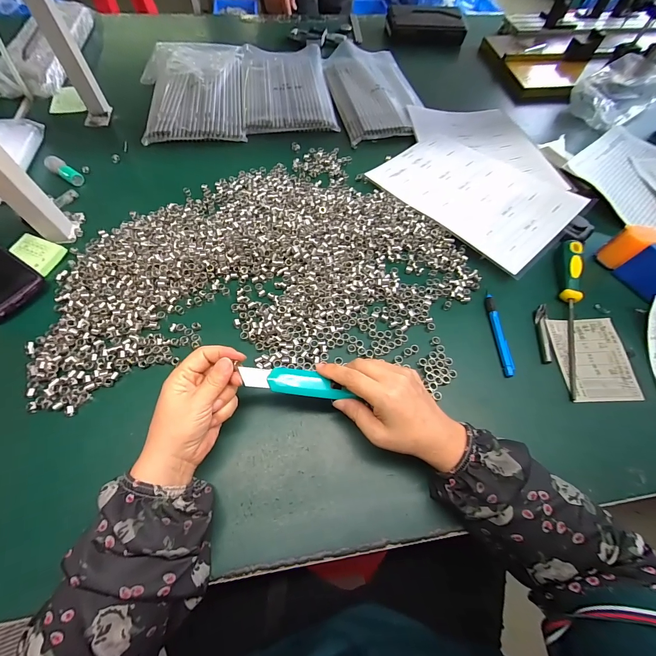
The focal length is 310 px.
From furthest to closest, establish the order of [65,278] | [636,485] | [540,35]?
1. [540,35]
2. [65,278]
3. [636,485]

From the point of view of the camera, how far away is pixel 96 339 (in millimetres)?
374

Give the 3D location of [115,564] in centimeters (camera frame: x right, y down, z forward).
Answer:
(-15.9, 17.8, 23.0)

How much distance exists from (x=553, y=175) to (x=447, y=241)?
257 mm

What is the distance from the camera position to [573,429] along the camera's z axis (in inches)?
14.08

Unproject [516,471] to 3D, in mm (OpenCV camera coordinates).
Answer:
(163, 124, 264)

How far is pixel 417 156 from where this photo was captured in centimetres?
57.0

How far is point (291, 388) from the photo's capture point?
296 millimetres

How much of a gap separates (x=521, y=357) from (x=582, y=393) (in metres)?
0.077

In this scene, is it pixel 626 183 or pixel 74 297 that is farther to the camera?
pixel 626 183

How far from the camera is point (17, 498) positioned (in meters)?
0.349

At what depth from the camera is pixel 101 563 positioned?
0.746 feet

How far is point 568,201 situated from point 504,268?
19.2cm

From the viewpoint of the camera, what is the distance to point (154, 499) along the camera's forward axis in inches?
9.82

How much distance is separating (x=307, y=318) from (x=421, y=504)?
0.793ft

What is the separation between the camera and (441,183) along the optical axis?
52.7 centimetres

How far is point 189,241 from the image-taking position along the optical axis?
1.421ft

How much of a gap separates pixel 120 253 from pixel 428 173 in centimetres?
51.1

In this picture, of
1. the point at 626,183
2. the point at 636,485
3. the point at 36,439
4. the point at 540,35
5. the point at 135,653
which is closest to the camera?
the point at 135,653

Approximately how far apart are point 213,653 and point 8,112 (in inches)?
39.97

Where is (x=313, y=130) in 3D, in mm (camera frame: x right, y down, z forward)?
(-29, -391, 608)

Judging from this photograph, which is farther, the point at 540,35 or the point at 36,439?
the point at 540,35
